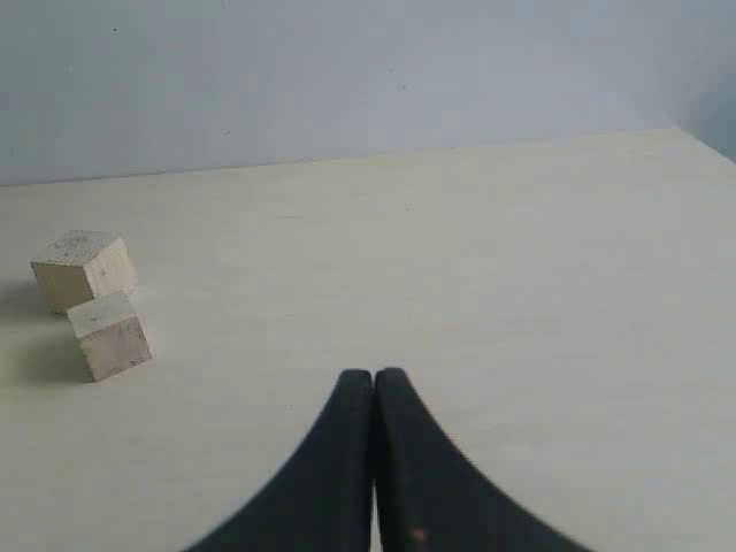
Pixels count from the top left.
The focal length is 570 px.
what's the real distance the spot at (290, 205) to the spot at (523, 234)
9.5 in
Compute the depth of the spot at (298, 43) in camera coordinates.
24.4 in
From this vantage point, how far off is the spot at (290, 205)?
23.8 in
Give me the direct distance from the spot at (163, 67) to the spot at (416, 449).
25.0 in
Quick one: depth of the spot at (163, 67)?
24.7 in
